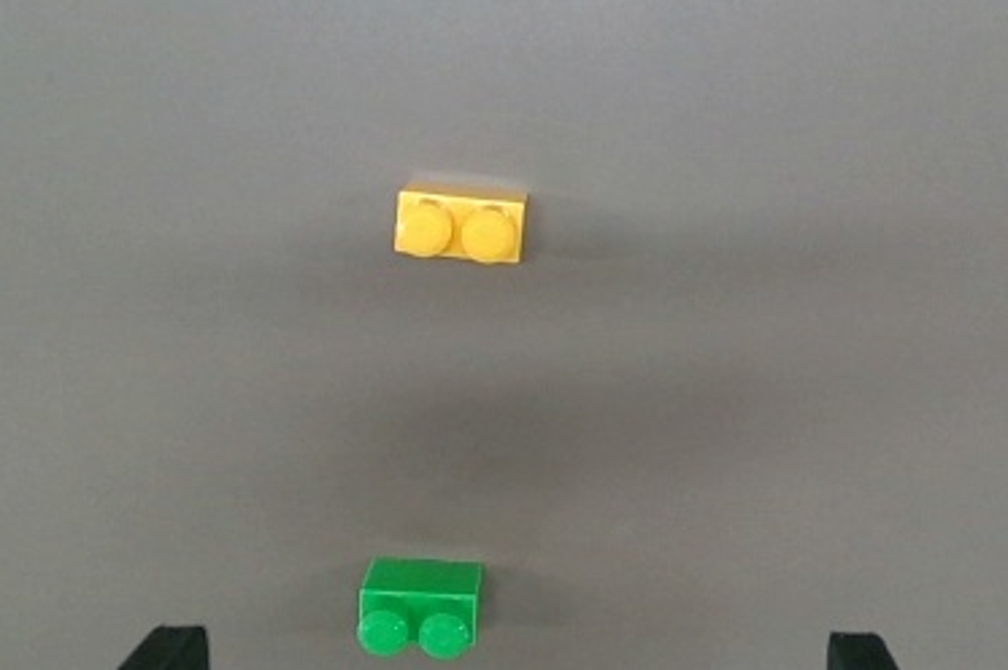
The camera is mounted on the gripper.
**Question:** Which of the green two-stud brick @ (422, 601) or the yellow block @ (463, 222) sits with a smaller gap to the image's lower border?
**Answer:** the green two-stud brick

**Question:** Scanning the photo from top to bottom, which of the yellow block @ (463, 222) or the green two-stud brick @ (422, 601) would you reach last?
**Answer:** the green two-stud brick

